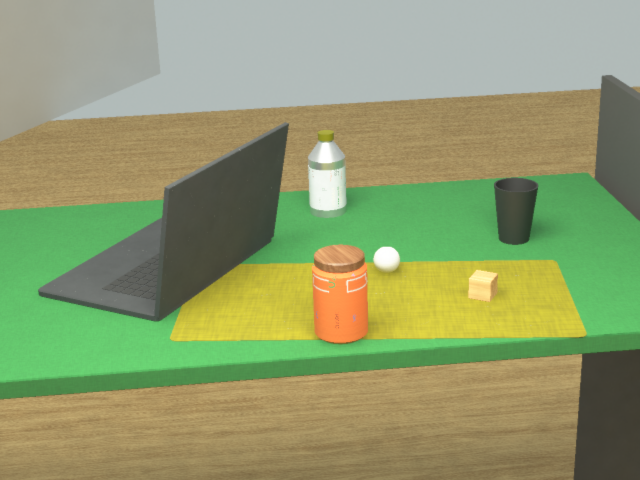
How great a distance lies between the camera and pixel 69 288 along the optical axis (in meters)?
1.668

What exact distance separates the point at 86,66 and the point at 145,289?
4902mm

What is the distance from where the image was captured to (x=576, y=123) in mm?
5624

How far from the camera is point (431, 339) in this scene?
1.493 m

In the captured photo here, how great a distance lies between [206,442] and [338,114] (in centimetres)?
334.6

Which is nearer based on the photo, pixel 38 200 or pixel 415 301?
pixel 415 301

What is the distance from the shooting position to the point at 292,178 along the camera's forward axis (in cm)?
493.7

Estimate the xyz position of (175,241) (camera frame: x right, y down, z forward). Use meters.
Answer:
(-0.212, 0.002, 1.535)

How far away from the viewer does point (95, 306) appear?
1620mm

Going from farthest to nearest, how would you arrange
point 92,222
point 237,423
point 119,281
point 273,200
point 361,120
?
point 361,120
point 237,423
point 92,222
point 273,200
point 119,281

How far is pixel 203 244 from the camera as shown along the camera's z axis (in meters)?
1.619

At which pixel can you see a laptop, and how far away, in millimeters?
[193,236], 1581 millimeters

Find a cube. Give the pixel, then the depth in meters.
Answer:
[483,285], 1.591 meters

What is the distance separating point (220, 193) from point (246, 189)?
86 millimetres

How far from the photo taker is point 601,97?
2.091 m

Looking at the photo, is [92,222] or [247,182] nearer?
[247,182]

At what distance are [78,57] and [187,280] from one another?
4894 mm

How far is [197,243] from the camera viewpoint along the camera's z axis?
160.0 centimetres

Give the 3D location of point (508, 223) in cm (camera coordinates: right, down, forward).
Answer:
(32.2, -2.8, 178.7)
